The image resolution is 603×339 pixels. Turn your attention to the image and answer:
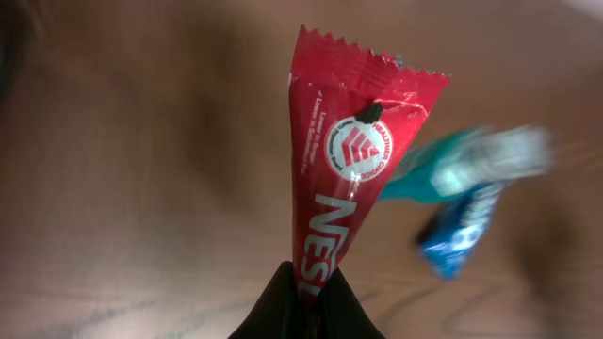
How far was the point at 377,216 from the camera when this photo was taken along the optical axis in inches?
14.22

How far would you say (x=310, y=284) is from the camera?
0.244 feet

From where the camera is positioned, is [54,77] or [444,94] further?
[444,94]

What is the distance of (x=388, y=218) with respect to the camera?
36.7cm

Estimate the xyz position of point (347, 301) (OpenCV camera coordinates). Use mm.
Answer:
(10, 29, 68)

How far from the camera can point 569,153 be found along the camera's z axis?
541 mm

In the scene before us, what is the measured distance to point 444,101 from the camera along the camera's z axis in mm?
436

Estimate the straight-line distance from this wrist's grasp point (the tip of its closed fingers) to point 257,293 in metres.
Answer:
0.221

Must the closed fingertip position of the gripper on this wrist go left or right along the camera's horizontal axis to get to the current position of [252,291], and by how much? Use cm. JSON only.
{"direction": "left", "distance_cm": 4.8}

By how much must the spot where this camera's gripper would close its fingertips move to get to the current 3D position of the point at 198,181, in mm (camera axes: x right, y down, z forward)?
(-99, -23, 195)

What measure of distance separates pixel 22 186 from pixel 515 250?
582 millimetres

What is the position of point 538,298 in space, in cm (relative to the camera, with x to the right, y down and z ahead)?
(34.8, 19.0, 44.9)

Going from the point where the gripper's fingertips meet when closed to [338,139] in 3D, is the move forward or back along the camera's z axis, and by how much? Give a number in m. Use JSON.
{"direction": "back", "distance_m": 0.028}

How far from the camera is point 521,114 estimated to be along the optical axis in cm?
50.4

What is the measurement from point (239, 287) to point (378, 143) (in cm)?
26.2

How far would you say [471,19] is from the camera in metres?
0.492

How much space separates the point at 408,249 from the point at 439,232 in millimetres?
43

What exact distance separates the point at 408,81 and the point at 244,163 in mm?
257

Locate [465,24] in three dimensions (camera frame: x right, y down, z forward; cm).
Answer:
(25.8, -23.2, 48.3)

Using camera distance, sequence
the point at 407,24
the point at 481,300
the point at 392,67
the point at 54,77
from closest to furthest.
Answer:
the point at 392,67 → the point at 54,77 → the point at 481,300 → the point at 407,24

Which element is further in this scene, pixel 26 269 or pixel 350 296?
pixel 26 269

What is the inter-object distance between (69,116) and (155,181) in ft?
0.289

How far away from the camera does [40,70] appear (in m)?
0.255

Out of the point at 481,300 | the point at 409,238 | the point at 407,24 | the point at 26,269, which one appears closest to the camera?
the point at 26,269

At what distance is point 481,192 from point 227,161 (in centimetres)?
30.4

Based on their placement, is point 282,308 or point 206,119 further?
point 206,119

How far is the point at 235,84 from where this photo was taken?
1.047 feet
